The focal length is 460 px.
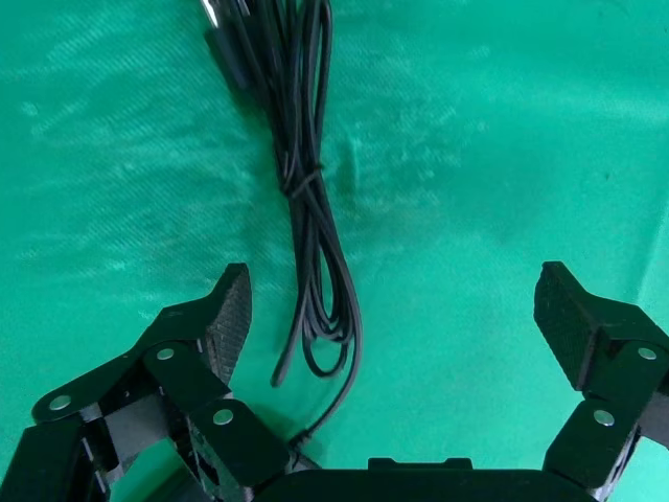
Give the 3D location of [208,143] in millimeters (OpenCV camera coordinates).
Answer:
(-39, -33, 146)

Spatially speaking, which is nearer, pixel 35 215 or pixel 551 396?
pixel 35 215

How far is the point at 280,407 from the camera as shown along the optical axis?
184 mm

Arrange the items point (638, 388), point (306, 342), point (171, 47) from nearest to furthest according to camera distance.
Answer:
point (638, 388) < point (171, 47) < point (306, 342)

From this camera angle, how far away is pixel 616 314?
0.112 metres

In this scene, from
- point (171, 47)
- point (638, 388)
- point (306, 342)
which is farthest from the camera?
point (306, 342)

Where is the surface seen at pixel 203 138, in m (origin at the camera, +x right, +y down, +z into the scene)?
(-0.040, -0.035, 0.145)

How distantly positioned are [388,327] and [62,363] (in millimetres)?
116

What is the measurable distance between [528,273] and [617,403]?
0.373 ft

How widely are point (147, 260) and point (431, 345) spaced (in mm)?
114

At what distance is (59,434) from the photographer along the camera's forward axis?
8.2 cm

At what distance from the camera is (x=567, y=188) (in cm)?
17.9

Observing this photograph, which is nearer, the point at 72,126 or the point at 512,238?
the point at 72,126

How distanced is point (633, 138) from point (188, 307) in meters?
0.181

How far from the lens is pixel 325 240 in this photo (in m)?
0.160

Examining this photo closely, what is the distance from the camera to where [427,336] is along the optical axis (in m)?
0.188

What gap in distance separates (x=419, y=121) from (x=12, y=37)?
120mm

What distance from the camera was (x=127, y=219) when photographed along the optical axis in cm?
14.8

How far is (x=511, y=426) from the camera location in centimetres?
21.6

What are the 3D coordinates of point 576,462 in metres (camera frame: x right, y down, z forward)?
(0.038, 0.033, 0.069)

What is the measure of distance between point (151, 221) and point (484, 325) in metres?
0.137

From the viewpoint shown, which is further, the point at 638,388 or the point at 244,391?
the point at 244,391

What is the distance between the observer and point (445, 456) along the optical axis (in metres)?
0.213
